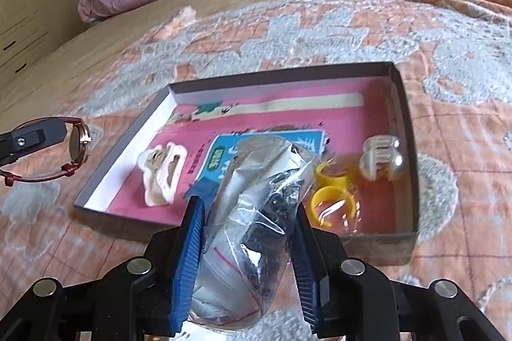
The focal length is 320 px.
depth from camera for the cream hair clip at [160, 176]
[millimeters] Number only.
294
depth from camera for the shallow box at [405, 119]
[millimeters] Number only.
260
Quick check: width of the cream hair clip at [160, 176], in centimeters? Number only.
4.4
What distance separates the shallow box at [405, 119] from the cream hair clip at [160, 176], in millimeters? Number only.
234
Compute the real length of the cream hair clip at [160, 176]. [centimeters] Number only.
6.3
